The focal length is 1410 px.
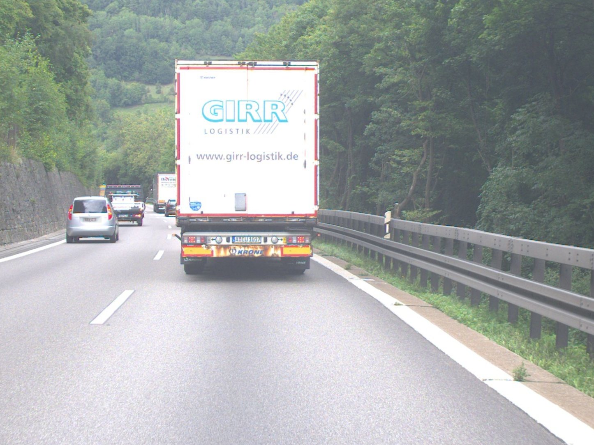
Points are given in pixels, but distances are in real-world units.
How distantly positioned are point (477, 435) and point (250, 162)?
596 inches

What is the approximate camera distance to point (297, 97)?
955 inches

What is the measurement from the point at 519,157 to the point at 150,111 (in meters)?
18.2

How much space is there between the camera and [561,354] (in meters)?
15.0

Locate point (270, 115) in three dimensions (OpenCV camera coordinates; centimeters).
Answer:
(-46, -183, 2425)

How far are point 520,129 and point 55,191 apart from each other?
24781mm

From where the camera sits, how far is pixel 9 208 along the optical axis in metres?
43.3

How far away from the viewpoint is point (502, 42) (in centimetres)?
3658

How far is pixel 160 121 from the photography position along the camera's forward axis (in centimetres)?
2432

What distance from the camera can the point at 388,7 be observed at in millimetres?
57286

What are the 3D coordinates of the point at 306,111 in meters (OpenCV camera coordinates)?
(0.17, -1.91, 24.27)

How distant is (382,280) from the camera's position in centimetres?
2605

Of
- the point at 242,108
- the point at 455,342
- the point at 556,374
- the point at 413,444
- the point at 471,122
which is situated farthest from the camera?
the point at 471,122

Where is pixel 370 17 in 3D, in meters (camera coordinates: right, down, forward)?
(3.14, -8.79, 60.62)

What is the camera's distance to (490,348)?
1520 cm

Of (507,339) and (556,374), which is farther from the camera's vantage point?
(507,339)

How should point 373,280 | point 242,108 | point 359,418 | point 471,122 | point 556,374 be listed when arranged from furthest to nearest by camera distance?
point 471,122 > point 373,280 > point 242,108 > point 556,374 > point 359,418

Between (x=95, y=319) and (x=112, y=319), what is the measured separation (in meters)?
0.22

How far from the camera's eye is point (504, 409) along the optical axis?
10.7m

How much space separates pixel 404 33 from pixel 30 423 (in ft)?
143

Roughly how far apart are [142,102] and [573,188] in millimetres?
15641

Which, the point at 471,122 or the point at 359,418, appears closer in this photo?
the point at 359,418

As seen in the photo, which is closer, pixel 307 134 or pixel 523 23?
pixel 307 134
